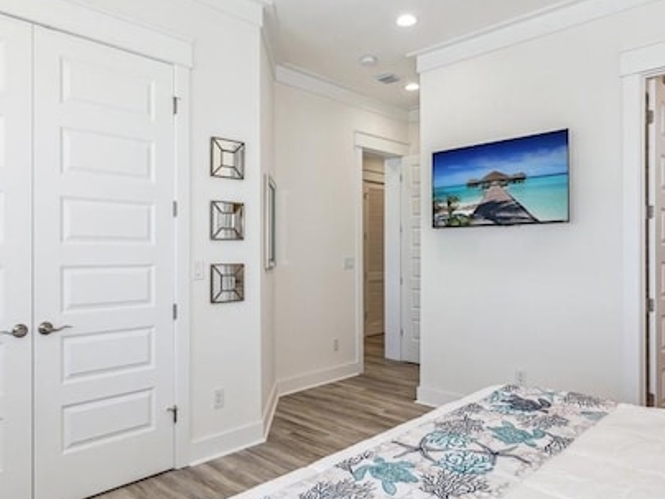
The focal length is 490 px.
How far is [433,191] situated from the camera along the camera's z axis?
13.0 feet

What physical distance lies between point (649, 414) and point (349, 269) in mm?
3455

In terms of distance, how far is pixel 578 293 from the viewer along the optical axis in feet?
10.8

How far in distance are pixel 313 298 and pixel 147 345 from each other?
2.16 m

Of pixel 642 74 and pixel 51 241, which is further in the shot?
pixel 642 74

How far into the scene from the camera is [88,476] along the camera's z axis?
100 inches

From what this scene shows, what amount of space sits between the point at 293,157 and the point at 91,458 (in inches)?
115

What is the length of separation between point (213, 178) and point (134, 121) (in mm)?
566

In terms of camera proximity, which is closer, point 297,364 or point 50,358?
point 50,358

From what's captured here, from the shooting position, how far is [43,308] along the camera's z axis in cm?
241

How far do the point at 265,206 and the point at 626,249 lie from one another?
2.45 m

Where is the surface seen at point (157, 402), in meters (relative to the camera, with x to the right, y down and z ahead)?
(-1.02, 0.89, 2.82)

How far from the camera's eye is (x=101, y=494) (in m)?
2.58

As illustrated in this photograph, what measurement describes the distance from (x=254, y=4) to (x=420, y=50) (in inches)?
57.7

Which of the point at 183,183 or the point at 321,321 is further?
the point at 321,321

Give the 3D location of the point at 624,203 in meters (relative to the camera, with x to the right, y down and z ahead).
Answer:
(1.84, -0.29, 3.10)

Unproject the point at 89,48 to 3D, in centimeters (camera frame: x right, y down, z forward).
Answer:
(-127, -105, 257)

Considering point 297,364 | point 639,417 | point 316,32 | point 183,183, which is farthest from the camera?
point 297,364

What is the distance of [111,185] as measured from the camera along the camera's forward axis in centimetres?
263

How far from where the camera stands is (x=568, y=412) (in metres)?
1.96

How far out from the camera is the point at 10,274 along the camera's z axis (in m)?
2.30

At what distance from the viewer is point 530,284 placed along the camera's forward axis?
352 centimetres

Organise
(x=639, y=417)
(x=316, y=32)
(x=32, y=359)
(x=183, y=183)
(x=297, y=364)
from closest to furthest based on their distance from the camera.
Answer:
(x=639, y=417), (x=32, y=359), (x=183, y=183), (x=316, y=32), (x=297, y=364)
